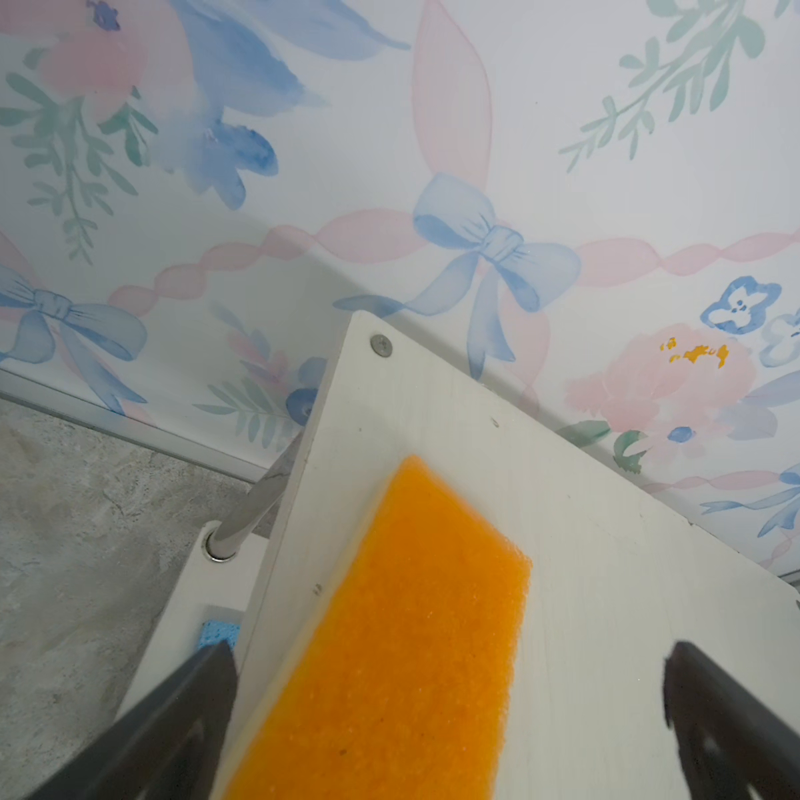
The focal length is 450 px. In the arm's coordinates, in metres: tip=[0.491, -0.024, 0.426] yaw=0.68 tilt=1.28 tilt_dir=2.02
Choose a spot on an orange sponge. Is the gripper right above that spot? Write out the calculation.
Orange sponge: at (389, 712)
Going straight down, the gripper lands at: (342, 710)
Offset right in the image: about 0.014 m
Offset up in the image: about 0.000 m
Image right, in the arm's axes = (cos(yaw), sin(yaw)) = (cos(0.68), sin(0.68)) = (0.778, 0.629)
Image up, in the arm's axes = (-sin(yaw), cos(yaw)) = (-0.629, 0.778)
Move = offset right * image right + offset up * image up = 0.014 * (0.778, 0.629) + 0.000 * (-0.629, 0.778) = (0.011, 0.009) m
Goal = tip + move = (0.491, -0.024) + (0.011, 0.009) = (0.502, -0.015) m
Length of the move = sqrt(0.011^2 + 0.009^2) = 0.014 m
Lined up (within 0.02 m)? 0.014 < 0.02, so yes
